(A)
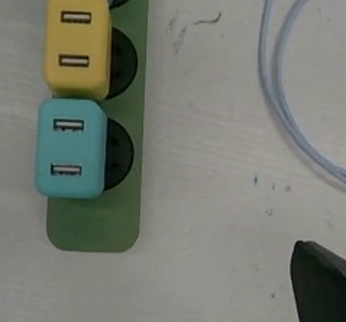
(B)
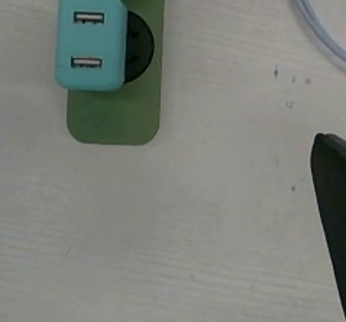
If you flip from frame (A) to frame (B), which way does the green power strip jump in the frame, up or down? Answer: Up.
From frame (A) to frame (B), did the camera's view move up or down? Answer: Down.
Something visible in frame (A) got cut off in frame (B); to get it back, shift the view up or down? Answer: Up.
